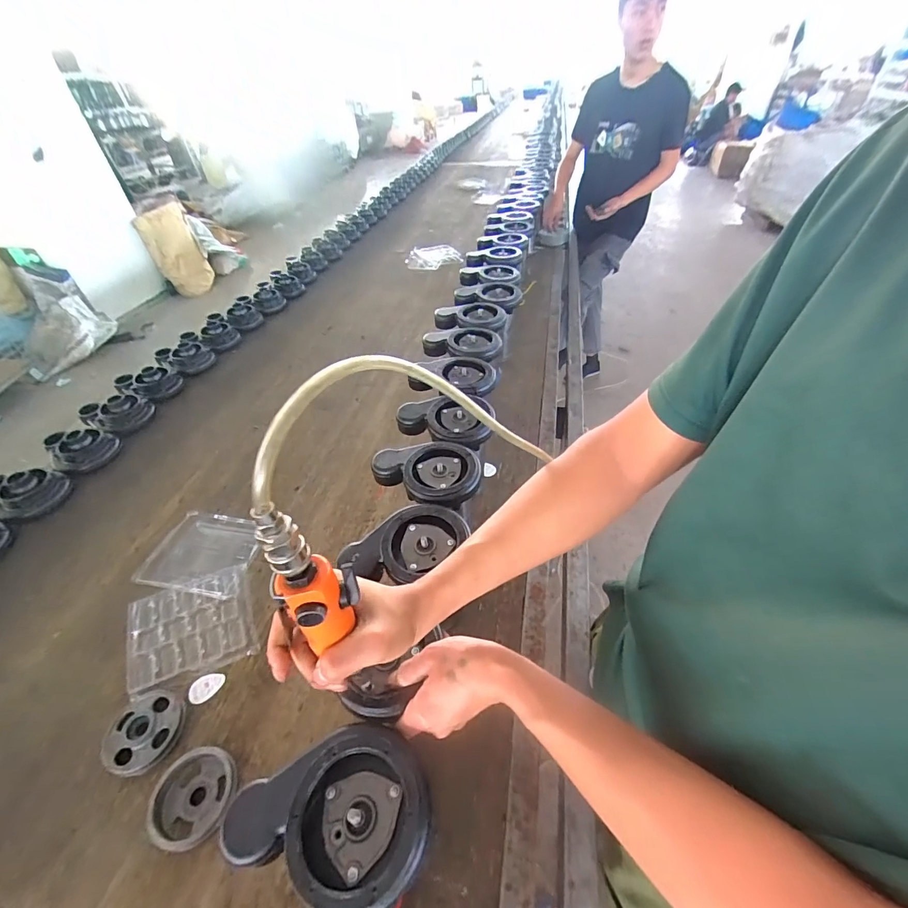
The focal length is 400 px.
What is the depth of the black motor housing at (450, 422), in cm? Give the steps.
Edge pixels: (396, 422), (490, 432)
Actual span ~ 16.3 cm
Span in the image = sqrt((490 - 396)**2 + (432 - 422)**2) = 95 px
Distance = focal length * actual span / span in the image = 400 * 16.3 / 95 = 68.6 cm
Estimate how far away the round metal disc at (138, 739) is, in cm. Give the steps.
Edge pixels: (175, 693), (113, 775)
Actual span ~ 13.3 cm
Span in the image = sqrt((175 - 113)**2 + (775 - 693)**2) = 103 px
Distance = focal length * actual span / span in the image = 400 * 13.3 / 103 = 51.7 cm
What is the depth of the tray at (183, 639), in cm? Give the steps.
Edge pixels: (125, 649), (252, 610)
Actual span ~ 20.2 cm
Span in the image = sqrt((252 - 125)**2 + (649 - 610)**2) = 133 px
Distance = focal length * actual span / span in the image = 400 * 20.2 / 133 = 60.8 cm
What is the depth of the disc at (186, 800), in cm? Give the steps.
Edge pixels: (216, 746), (163, 851)
Actual span ~ 13.8 cm
Span in the image = sqrt((216 - 163)**2 + (851 - 746)**2) = 118 px
Distance = focal length * actual span / span in the image = 400 * 13.8 / 118 = 46.8 cm
